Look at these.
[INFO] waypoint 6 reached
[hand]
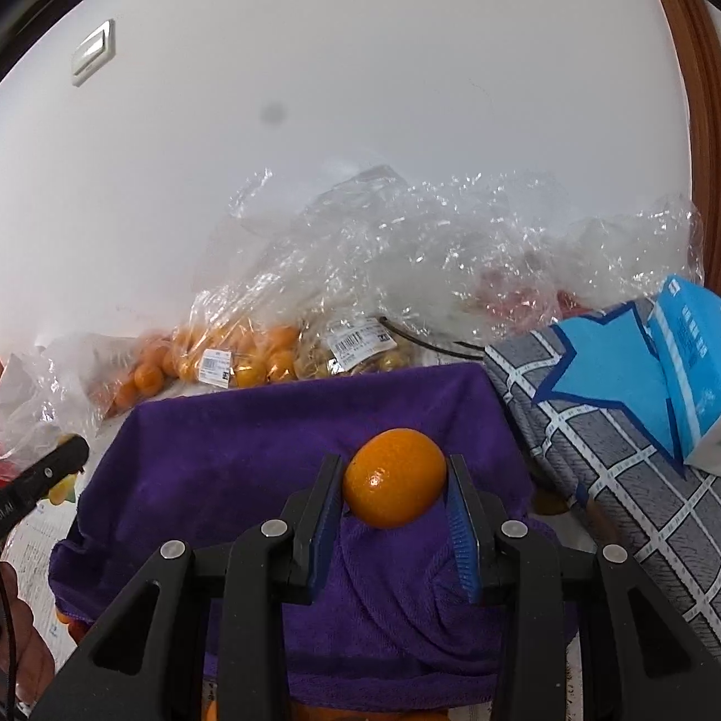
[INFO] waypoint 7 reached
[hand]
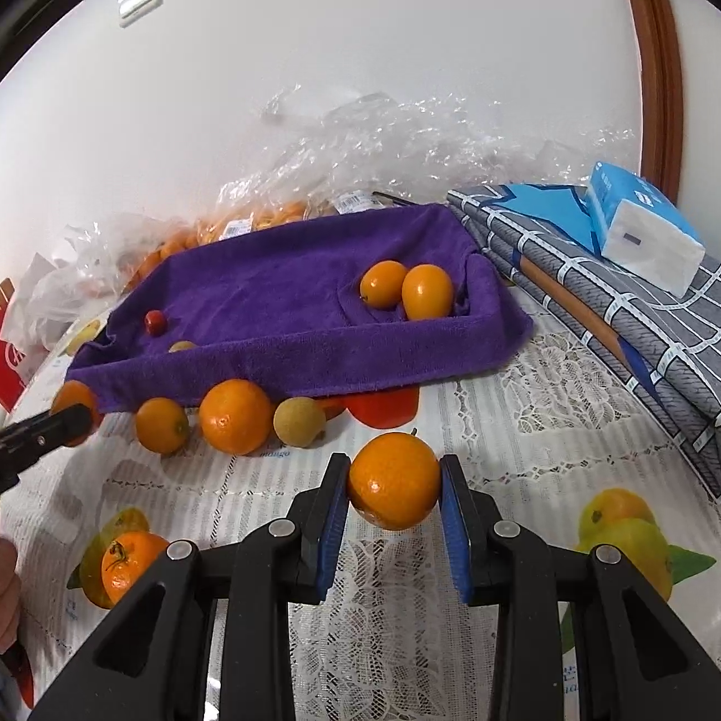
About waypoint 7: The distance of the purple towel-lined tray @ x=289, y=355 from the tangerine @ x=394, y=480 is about 3.9 inches.
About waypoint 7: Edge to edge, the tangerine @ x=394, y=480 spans 1.2 inches.
